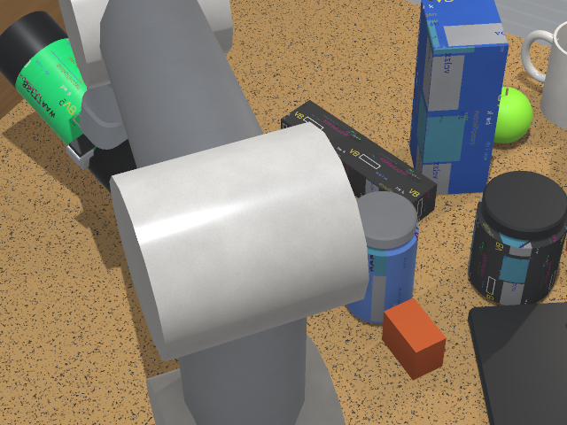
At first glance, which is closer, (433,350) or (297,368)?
(297,368)

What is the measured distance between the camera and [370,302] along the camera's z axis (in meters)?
1.006

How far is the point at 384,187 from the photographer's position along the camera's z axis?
1102 millimetres

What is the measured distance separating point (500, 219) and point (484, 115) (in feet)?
0.451

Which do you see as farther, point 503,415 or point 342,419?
point 503,415

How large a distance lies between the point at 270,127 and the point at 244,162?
637 mm

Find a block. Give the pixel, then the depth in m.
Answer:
(413, 338), 0.968 m

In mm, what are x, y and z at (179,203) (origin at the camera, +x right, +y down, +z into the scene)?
(-54, -5, 572)

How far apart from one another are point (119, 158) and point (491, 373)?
1.313 ft

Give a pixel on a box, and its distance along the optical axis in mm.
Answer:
[457,92], 1044 mm

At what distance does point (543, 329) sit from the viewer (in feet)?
3.312

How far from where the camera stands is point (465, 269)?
3.532 feet

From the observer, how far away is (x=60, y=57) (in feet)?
3.522

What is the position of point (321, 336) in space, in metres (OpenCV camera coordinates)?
(0.035, 0.115, 1.025)

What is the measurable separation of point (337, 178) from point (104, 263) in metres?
0.551

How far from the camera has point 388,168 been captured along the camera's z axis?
1.120 m

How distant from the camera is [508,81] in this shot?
1268 mm

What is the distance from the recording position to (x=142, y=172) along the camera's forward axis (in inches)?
23.53

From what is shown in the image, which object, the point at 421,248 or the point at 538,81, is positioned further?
the point at 538,81
